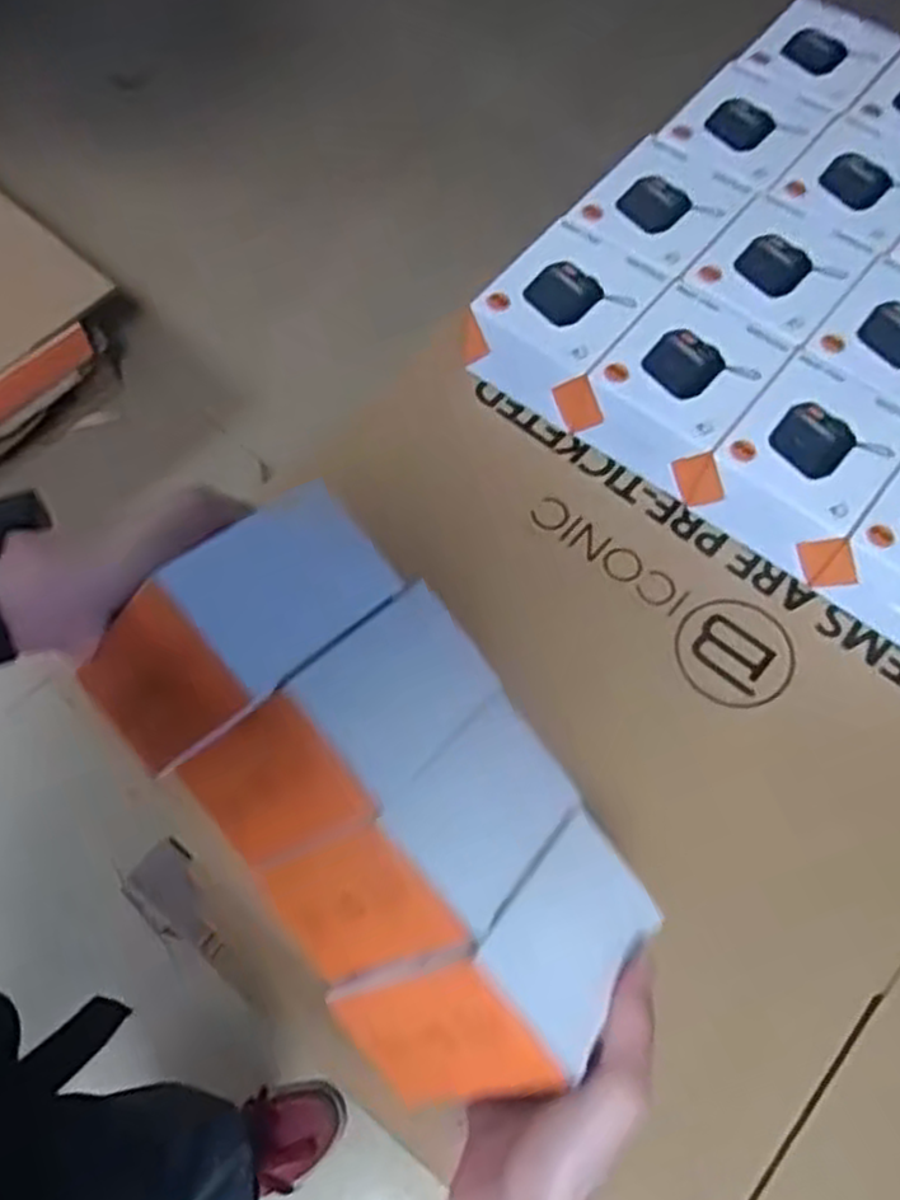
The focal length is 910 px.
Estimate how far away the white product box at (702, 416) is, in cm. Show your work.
Edge pixels: (730, 310), (616, 460)
Physical span: about 13.2 cm
Apparent span = sqrt((730 - 616)^2 + (460 - 310)^2) = 188 px
Depth = focal length * physical span / apparent span = 910 * 13.2 / 188 = 63.9 cm
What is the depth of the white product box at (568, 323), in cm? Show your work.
Edge pixels: (609, 245), (505, 395)
Physical span: about 13.2 cm
Apparent span = sqrt((609 - 505)^2 + (395 - 245)^2) = 183 px
Depth = focal length * physical span / apparent span = 910 * 13.2 / 183 = 65.6 cm
